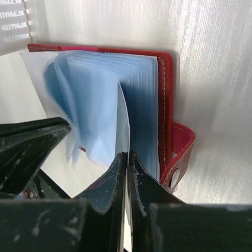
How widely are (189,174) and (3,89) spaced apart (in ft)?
1.043

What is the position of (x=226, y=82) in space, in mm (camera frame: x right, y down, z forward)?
(48, -21, 105)

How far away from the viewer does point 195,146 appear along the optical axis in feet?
0.438

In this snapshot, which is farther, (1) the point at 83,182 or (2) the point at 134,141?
(1) the point at 83,182

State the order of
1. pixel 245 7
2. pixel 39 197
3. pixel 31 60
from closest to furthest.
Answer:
pixel 245 7
pixel 31 60
pixel 39 197

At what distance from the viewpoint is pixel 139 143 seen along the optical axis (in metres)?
0.156

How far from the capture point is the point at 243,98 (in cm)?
10.3

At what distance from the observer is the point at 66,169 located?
295 millimetres

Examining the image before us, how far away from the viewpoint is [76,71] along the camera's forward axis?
17.1 cm

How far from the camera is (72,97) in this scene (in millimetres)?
190

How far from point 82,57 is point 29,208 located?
0.141m

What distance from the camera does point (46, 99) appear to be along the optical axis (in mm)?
223

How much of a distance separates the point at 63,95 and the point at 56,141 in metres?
0.045

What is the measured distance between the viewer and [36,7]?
7.66 inches

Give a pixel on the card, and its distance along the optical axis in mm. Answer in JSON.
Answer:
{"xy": [124, 119], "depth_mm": 154}

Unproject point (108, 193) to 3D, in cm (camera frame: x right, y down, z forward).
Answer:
(-0.6, 2.4, 8.1)

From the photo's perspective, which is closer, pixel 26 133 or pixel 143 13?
pixel 143 13

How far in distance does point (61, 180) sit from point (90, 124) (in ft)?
0.564
